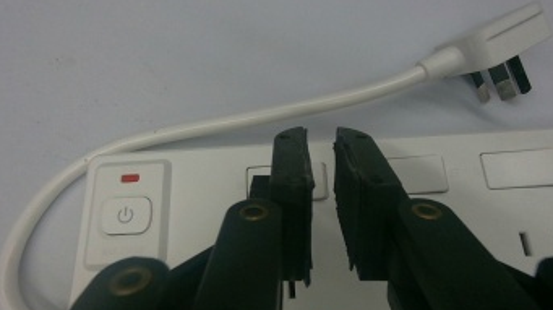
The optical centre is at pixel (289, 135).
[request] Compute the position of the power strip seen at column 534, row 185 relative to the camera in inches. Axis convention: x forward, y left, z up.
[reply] (5.0, -3.5, -0.7)
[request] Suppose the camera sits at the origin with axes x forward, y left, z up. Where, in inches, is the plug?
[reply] (5.4, -3.1, 1.3)
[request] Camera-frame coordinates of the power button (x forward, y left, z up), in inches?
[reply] (5.0, 2.3, -1.1)
